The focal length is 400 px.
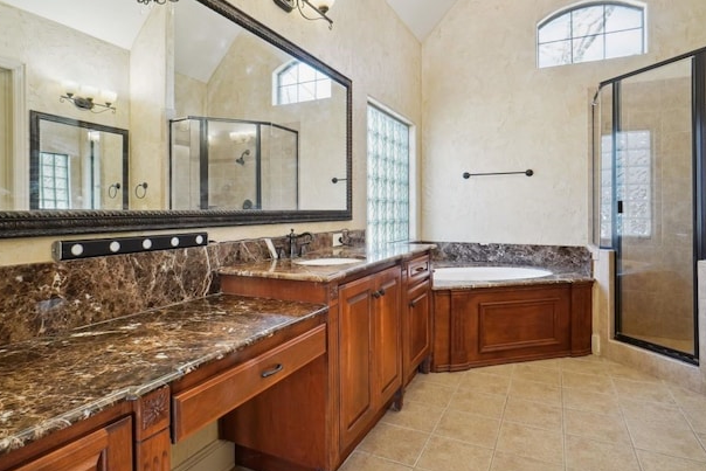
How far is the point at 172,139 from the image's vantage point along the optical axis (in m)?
1.51

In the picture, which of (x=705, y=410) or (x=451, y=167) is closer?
(x=705, y=410)

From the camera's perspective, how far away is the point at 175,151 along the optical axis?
153 cm

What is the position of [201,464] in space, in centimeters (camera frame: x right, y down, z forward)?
(-63, 95, 168)

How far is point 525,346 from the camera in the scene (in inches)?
119

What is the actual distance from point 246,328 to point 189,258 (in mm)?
518

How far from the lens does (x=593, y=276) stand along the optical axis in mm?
3212

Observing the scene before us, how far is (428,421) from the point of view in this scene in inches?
86.8

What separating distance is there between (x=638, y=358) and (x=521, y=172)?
5.82 feet

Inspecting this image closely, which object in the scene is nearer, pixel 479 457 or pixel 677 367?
pixel 479 457

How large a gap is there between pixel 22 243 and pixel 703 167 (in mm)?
3528

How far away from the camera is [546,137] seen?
3635 mm

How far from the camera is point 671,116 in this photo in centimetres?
302

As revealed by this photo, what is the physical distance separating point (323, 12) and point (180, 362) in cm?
196

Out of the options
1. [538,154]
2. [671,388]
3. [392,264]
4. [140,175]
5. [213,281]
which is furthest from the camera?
[538,154]

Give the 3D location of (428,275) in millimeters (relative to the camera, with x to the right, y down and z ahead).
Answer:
(515, 271, 2739)

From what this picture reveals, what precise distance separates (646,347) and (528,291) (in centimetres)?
88

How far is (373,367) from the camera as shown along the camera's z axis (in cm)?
194

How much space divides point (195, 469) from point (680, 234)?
346 cm

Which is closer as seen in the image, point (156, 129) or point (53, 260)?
point (53, 260)

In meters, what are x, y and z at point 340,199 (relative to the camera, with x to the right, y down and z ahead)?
(-0.08, -0.25, 2.71)

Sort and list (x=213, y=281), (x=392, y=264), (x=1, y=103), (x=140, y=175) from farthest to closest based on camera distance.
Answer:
(x=392, y=264) > (x=213, y=281) > (x=140, y=175) > (x=1, y=103)

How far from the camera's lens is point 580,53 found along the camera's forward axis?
3592mm
